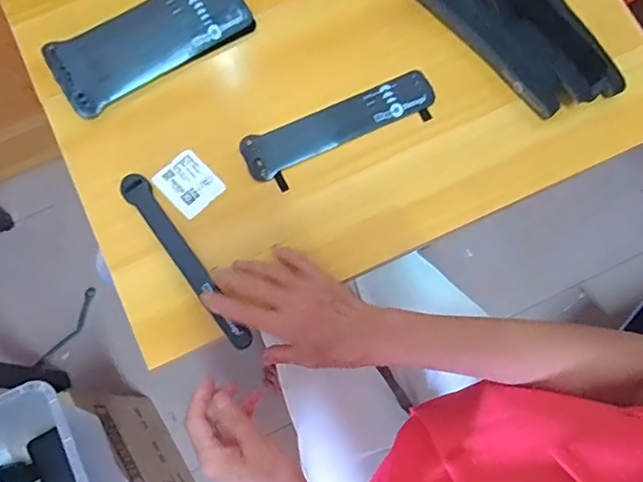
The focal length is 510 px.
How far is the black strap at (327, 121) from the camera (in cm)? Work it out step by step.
Edges: (245, 163), (433, 90)
Physical span ≈ 20.1 cm
Span in pixels = √((433 - 245)² + (163 - 90)²) = 202 px
Depth = focal length × physical span / span in pixels = 510 × 20.1 / 202 = 50.7 cm
